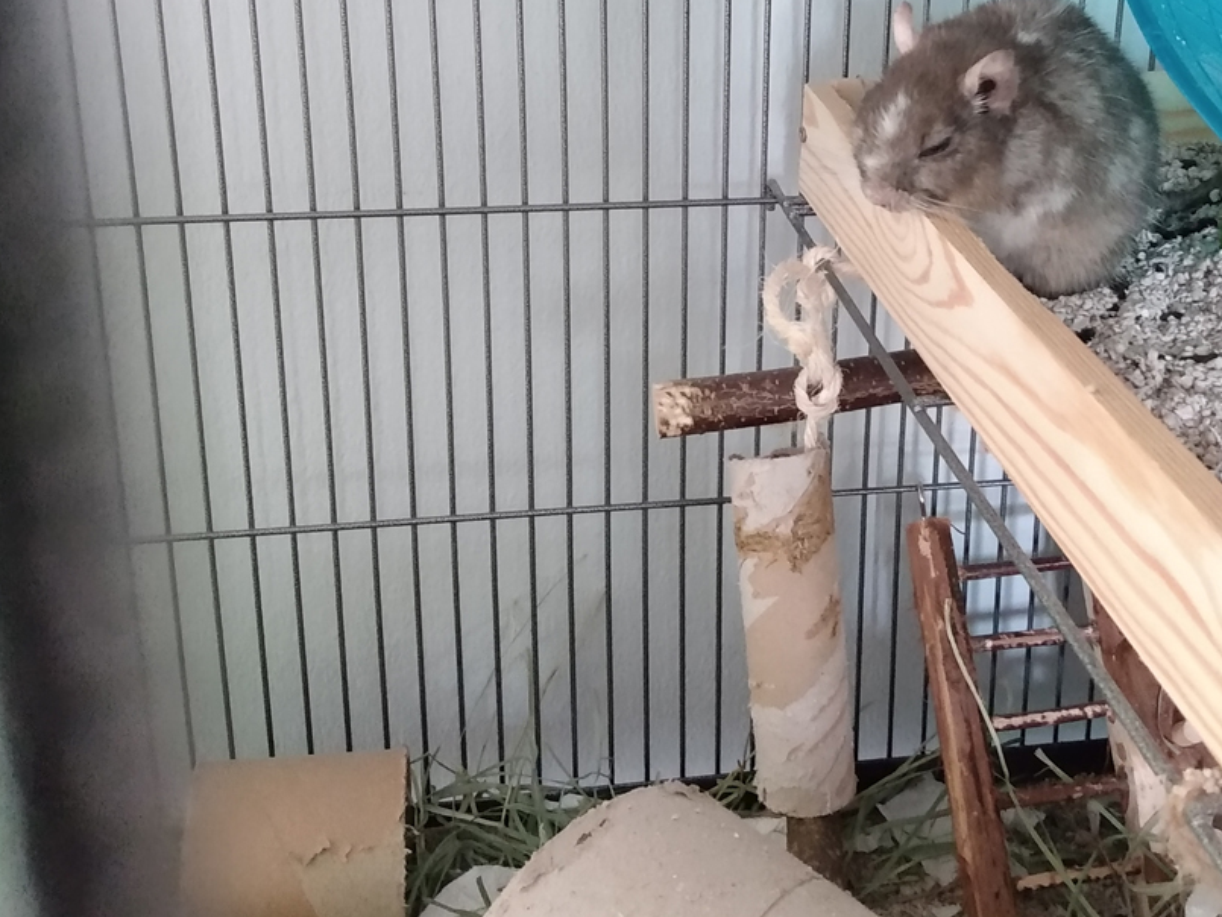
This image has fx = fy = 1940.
| camera range to the white knotted rope | 76.4 centimetres. |
| the grey degu vs the vertical metal bar at pixel x=565, y=125 closest | The grey degu. |
| more distant: the cardboard tube at pixel x=794, y=629 or the spot at x=384, y=606 | The spot at x=384, y=606. |
| Euclidean the grey degu at pixel x=1016, y=135–the white knotted rope at pixel x=806, y=333 | 11.6 centimetres. |
| range the cardboard tube at pixel x=794, y=629 to the vertical metal bar at pixel x=565, y=125 | 24.7 centimetres. |
| shallower of the spot at x=500, y=585 and the spot at x=1002, y=214 | The spot at x=1002, y=214. |
| estimated depth of the spot at x=403, y=193 | 88.7 centimetres. |
